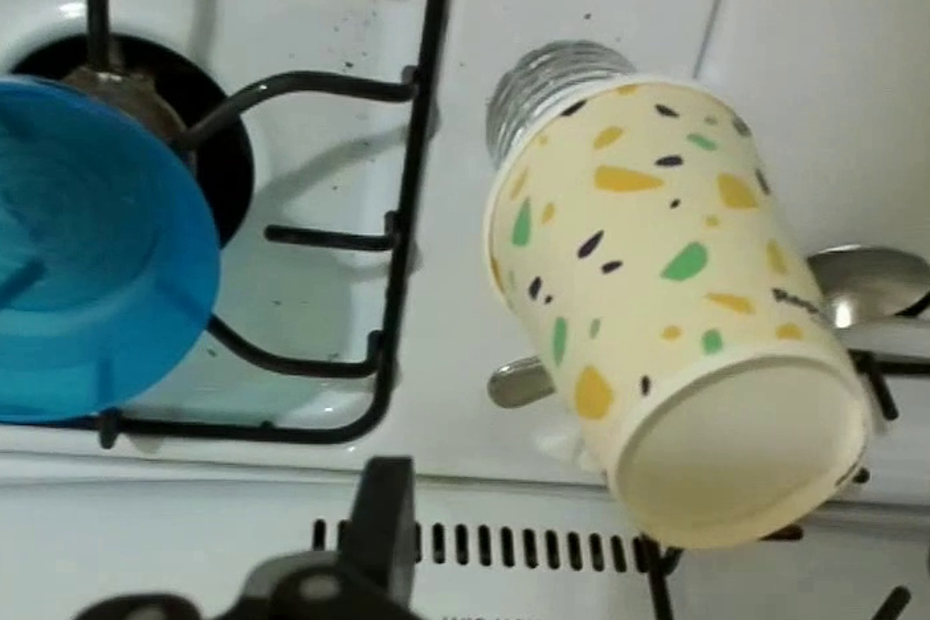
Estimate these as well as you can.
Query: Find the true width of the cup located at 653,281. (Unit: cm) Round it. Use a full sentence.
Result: The cup located at 653,281 has a width of 7 cm.
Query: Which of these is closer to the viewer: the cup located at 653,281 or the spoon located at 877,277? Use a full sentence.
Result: Depth-wise, of the cup located at 653,281 and the spoon located at 877,277, the nearer is the cup.
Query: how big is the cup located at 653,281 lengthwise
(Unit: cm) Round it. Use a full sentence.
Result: The maximum extent of the cup located at 653,281 is roughly 13 cm.
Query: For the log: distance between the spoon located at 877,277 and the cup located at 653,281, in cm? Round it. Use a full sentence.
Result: A string stretched from the spoon located at 877,277 to the cup located at 653,281 would measure 23 cm.
